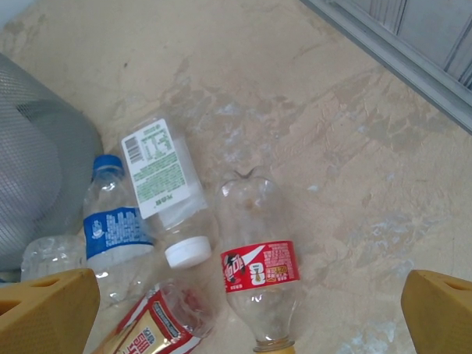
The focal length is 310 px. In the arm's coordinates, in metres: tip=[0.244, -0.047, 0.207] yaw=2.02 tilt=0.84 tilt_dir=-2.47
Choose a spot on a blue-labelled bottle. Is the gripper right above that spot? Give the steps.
Blue-labelled bottle: at (118, 223)
Where the gripper would land: (301, 283)
Error right in the picture ≈ -0.170 m
Error up in the picture ≈ 0.054 m
Picture right, in the arm's axes = (cos(yaw), sin(yaw)) = (cos(2.02), sin(2.02)) = (-0.434, 0.901)
Picture up, in the arm's axes = (-sin(yaw), cos(yaw)) = (-0.901, -0.434)
Move = error right · picture right + error up · picture up = -0.170 · (-0.434, 0.901) + 0.054 · (-0.901, -0.434) = (0.025, -0.177) m
Goal = tip + move = (0.244, -0.047) + (0.025, -0.177) = (0.269, -0.224) m
Length of the move = √(0.025² + (-0.177)²) = 0.179 m
Lined up (within 0.02 m)? 0.179 ≥ 0.02, so no
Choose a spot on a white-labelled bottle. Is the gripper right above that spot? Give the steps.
White-labelled bottle: at (165, 176)
Where the gripper would land: (301, 283)
Error right in the picture ≈ -0.124 m
Error up in the picture ≈ 0.098 m
Picture right, in the arm's axes = (cos(yaw), sin(yaw)) = (cos(2.02), sin(2.02)) = (-0.434, 0.901)
Picture up, in the arm's axes = (-sin(yaw), cos(yaw)) = (-0.901, -0.434)
Move = error right · picture right + error up · picture up = -0.124 · (-0.434, 0.901) + 0.098 · (-0.901, -0.434) = (-0.034, -0.154) m
Goal = tip + move = (0.244, -0.047) + (-0.034, -0.154) = (0.210, -0.201) m
Length of the move = √((-0.034)² + (-0.154)²) = 0.158 m
Lined up (within 0.02 m)? 0.158 ≥ 0.02, so no
